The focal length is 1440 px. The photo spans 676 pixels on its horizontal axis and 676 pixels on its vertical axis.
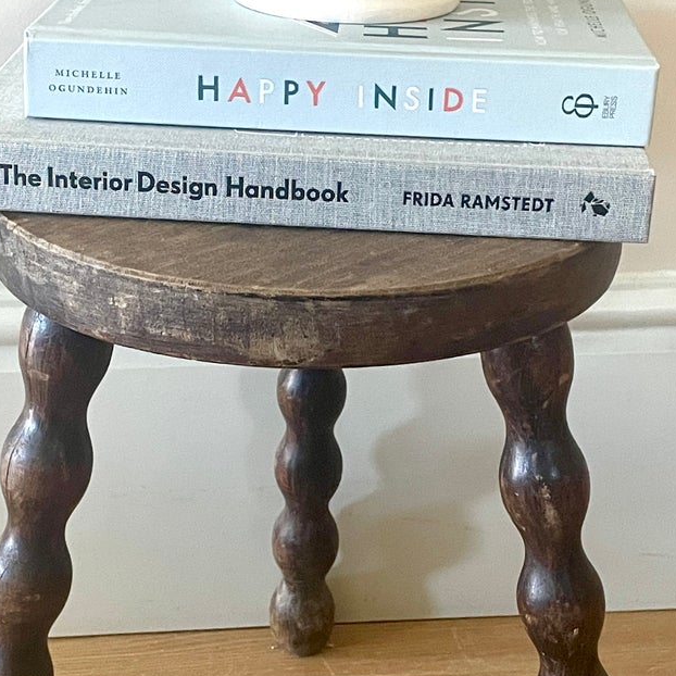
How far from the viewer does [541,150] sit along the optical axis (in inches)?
22.9

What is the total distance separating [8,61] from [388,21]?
8.2 inches

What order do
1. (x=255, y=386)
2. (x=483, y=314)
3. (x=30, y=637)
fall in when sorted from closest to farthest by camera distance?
1. (x=483, y=314)
2. (x=30, y=637)
3. (x=255, y=386)

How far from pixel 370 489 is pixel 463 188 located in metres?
0.39

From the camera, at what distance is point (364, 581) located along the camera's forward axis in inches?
37.3

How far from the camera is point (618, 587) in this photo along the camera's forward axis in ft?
3.18

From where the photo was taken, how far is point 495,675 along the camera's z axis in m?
0.91

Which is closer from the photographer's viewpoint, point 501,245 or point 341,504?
point 501,245

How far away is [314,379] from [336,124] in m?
0.27

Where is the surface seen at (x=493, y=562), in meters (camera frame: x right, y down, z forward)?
(0.10, 0.15, 0.95)

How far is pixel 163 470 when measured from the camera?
0.90 meters

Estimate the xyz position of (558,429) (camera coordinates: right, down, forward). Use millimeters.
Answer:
(95, 40, 626)

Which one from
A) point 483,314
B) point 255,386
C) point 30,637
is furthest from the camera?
point 255,386

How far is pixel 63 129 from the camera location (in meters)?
0.58

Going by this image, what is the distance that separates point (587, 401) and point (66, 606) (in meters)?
0.36

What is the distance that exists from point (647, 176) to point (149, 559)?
48 centimetres

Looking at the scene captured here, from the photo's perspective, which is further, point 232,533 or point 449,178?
point 232,533

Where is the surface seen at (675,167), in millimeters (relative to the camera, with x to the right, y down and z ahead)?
(202, -102, 869)

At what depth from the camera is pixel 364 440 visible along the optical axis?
0.91m

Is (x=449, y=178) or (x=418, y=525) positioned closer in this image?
(x=449, y=178)

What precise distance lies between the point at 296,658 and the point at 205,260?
44cm

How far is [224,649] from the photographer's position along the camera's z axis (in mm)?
924

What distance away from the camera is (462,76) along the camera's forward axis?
0.58 m
